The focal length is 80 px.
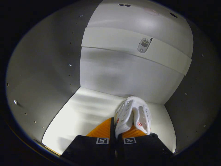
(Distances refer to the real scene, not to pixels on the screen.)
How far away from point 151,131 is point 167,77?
0.188 m

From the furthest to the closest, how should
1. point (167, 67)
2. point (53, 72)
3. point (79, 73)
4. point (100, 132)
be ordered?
point (79, 73), point (167, 67), point (53, 72), point (100, 132)

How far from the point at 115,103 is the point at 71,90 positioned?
0.147 metres

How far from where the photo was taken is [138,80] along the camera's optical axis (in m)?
0.213

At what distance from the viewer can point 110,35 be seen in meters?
0.160

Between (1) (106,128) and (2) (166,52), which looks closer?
(1) (106,128)

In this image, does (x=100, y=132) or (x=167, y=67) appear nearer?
(x=100, y=132)

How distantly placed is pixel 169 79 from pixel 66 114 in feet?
1.062

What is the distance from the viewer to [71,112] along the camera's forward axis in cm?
16.7

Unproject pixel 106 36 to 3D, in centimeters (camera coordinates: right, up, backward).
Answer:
(-1.4, 14.0, -16.3)

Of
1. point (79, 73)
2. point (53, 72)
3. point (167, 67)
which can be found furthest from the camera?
point (79, 73)

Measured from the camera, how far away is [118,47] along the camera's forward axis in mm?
175

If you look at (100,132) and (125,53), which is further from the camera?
(125,53)

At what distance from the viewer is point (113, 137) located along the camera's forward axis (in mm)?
70

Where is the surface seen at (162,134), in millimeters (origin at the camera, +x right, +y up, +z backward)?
(139, -162, -122)

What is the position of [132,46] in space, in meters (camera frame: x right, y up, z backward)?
(0.055, 0.106, -0.167)

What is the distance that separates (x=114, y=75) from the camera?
8.61 inches

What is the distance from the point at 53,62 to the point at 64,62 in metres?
0.037

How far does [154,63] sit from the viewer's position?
17.6cm

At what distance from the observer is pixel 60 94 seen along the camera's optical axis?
0.161m

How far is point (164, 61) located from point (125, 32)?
0.140 meters

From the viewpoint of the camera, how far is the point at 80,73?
0.237m

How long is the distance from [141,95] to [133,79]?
79 mm
